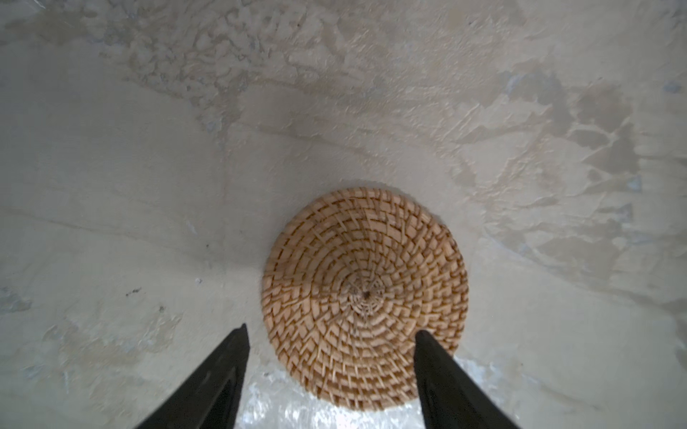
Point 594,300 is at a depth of 126 millimetres.
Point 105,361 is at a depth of 128 millimetres.
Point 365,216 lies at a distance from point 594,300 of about 127 millimetres.
